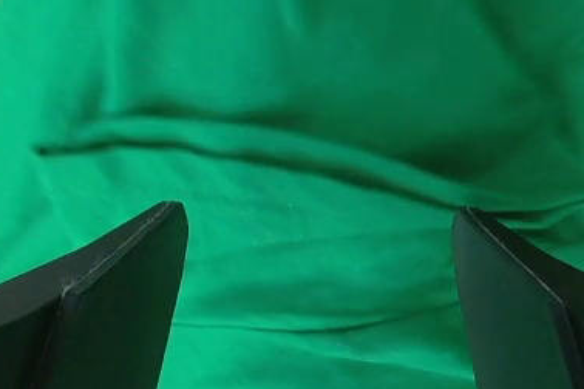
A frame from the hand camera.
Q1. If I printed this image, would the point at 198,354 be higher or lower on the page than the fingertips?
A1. lower

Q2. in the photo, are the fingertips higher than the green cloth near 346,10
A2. nope

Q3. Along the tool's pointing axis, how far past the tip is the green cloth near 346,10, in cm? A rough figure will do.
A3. ~6 cm

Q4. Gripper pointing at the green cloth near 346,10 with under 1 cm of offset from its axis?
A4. nope

